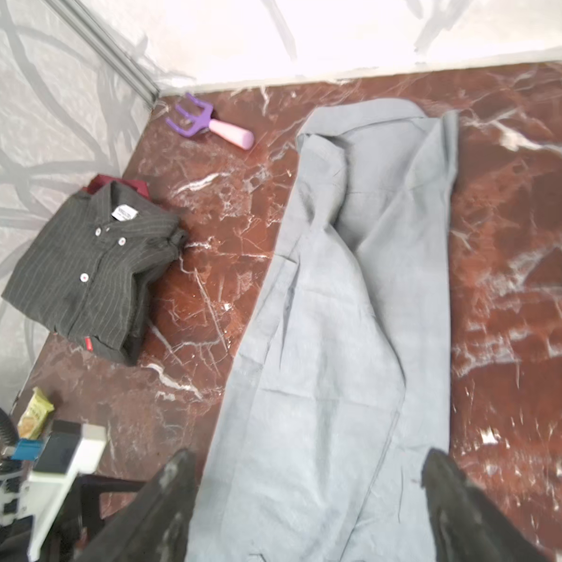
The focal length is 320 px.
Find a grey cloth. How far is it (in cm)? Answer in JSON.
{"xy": [334, 415], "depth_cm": 33.1}
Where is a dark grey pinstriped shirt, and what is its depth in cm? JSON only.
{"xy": [92, 263], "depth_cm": 49.3}
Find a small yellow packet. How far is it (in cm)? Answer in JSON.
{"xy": [31, 421], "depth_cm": 51.5}
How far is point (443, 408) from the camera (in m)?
0.292
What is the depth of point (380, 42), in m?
0.460
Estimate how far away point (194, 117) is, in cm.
60.0
